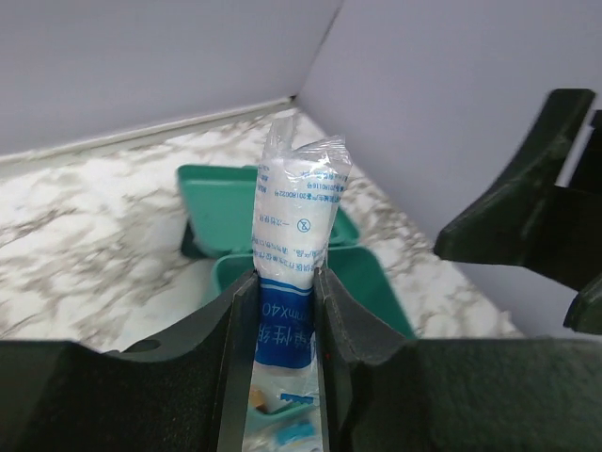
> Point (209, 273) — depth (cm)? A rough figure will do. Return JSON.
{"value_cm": 49}
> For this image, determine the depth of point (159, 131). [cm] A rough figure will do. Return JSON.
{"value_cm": 61}
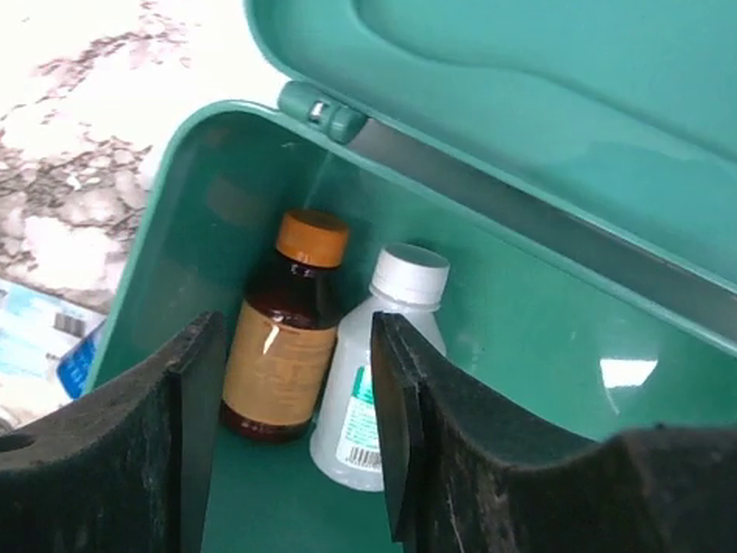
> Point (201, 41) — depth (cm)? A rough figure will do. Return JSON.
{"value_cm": 28}
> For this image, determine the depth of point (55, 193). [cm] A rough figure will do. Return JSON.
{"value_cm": 32}
